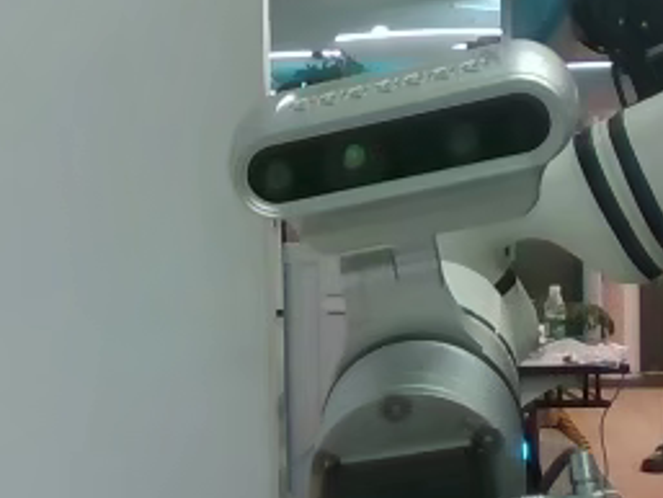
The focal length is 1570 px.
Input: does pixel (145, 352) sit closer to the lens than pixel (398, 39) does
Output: yes
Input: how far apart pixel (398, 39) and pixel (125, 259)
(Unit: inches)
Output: 240.2 inches
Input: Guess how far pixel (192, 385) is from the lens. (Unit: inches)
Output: 30.9 inches
